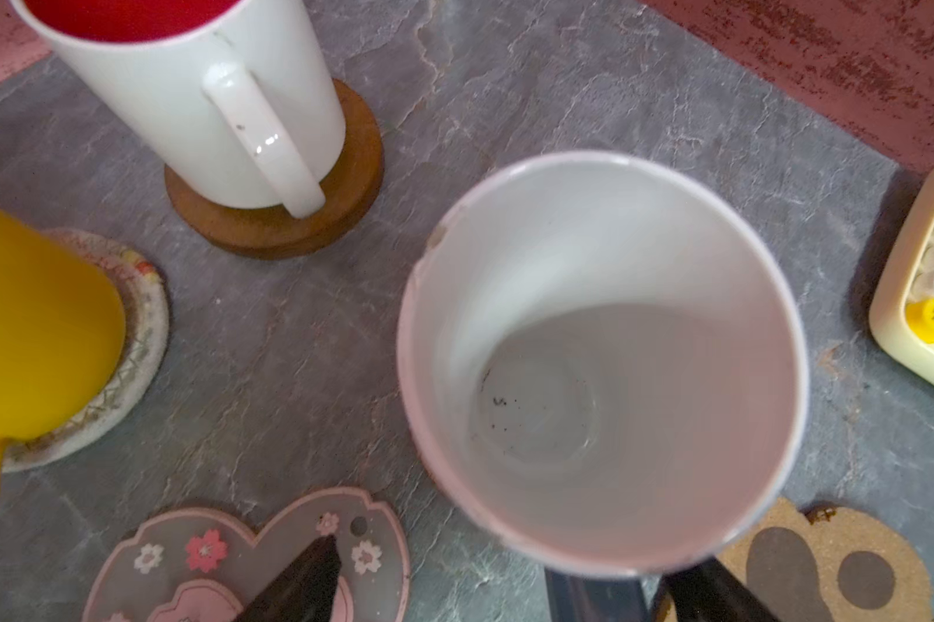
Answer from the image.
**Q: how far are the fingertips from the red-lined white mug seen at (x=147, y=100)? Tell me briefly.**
Approximately 18 cm.

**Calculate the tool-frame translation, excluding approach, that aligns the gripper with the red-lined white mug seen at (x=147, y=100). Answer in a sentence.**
Move 12 cm to the left and 9 cm up.

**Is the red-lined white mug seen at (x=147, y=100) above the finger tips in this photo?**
Yes.

